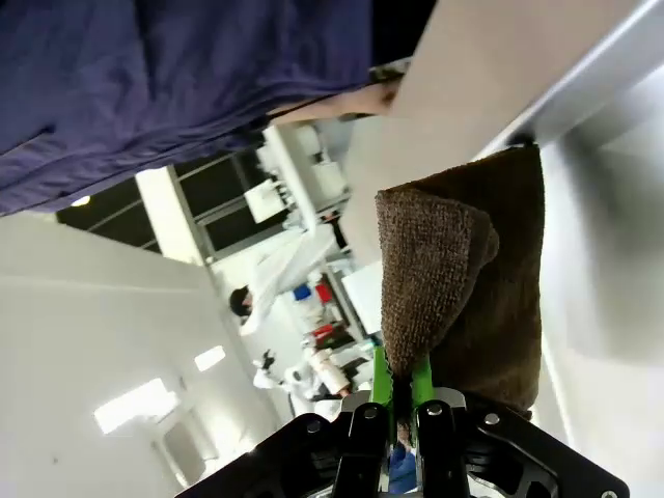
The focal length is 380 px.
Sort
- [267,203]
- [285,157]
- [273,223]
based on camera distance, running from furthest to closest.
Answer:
1. [273,223]
2. [267,203]
3. [285,157]

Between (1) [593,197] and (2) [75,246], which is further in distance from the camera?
(2) [75,246]

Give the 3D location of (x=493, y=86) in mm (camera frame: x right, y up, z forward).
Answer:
(104, 109, 204)

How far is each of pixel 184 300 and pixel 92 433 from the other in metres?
2.747

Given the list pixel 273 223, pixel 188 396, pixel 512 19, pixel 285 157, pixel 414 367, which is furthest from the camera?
pixel 273 223

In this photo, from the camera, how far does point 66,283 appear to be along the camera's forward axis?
226.8 centimetres

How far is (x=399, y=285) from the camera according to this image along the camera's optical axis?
0.127 metres

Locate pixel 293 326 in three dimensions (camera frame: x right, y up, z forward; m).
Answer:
(-0.563, -1.098, 6.242)

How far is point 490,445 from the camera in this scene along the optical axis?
0.276 ft

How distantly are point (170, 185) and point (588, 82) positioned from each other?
20.015ft

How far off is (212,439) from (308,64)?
375.8cm

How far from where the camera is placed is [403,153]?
15.67 inches

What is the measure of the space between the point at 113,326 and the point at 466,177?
10.297ft

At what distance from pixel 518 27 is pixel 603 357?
8.29 inches

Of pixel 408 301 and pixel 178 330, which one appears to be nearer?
pixel 408 301

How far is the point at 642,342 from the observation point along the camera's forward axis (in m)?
0.157

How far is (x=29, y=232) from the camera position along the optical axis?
200.6 cm

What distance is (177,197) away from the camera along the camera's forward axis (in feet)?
18.370

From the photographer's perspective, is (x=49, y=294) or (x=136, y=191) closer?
(x=49, y=294)

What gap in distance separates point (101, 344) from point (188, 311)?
2089 mm

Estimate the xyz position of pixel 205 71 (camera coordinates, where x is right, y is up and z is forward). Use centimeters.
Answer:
(-11.2, 17.6, 30.9)

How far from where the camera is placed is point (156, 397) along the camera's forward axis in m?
2.785

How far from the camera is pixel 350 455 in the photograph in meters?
0.083
